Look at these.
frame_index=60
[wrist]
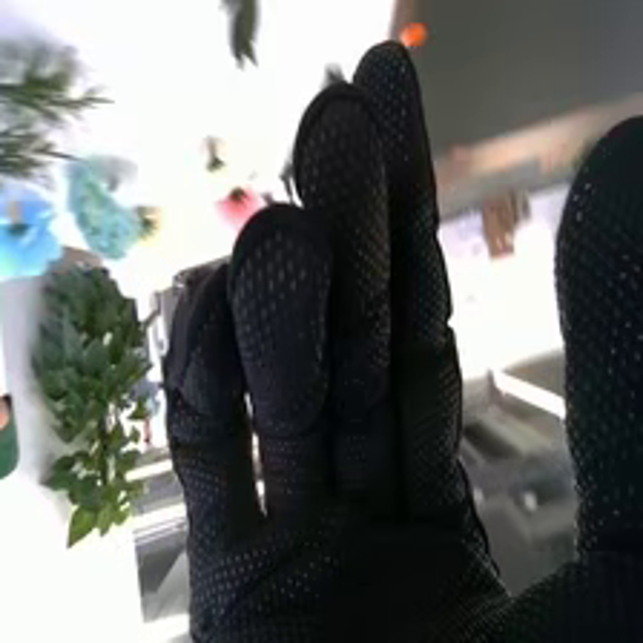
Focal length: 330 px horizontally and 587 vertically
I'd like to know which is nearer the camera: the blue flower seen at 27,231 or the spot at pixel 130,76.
spot at pixel 130,76
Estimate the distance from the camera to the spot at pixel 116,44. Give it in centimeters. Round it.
16
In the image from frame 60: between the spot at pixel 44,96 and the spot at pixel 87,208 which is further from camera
spot at pixel 87,208
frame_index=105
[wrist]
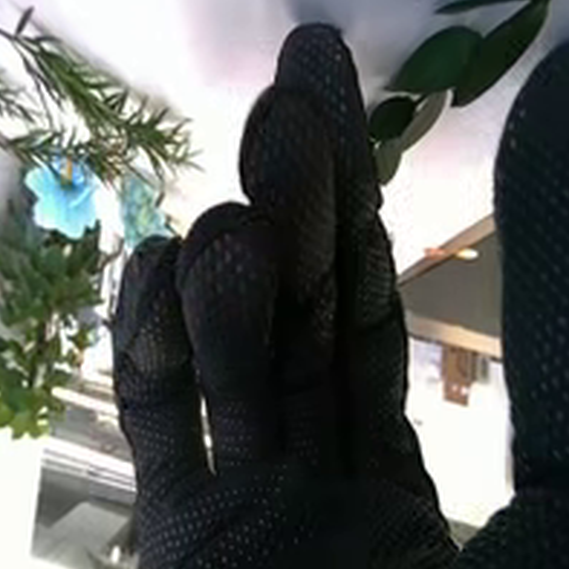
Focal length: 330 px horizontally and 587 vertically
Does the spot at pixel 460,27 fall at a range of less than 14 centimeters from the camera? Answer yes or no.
yes
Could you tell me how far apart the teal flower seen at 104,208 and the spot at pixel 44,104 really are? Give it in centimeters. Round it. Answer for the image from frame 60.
6
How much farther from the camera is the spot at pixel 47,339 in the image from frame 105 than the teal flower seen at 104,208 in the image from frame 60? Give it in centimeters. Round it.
246
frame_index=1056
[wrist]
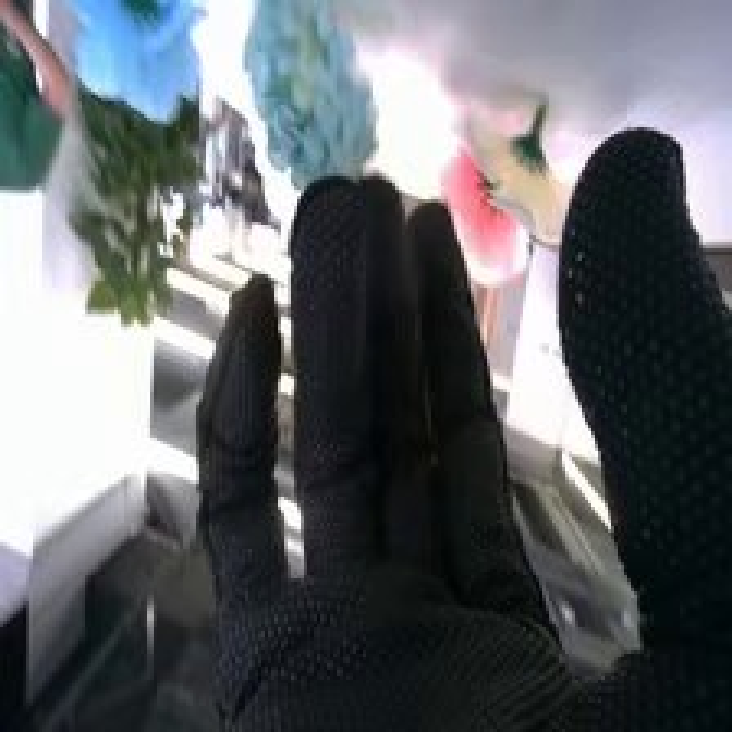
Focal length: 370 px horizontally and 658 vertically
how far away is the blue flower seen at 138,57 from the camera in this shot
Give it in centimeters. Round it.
13
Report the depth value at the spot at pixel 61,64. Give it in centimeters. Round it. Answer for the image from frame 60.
15
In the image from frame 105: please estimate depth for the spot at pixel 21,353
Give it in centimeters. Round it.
260
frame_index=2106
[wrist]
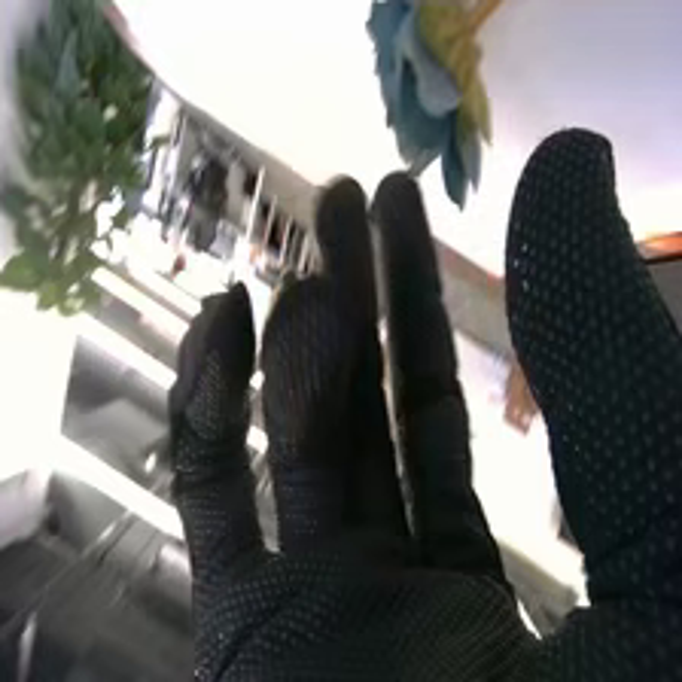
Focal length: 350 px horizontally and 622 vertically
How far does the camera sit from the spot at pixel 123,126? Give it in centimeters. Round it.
249
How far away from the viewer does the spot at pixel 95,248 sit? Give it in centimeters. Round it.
263
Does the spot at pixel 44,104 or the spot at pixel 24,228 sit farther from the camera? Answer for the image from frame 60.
spot at pixel 24,228
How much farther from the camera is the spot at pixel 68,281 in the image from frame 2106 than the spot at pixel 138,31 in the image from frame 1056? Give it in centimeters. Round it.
248
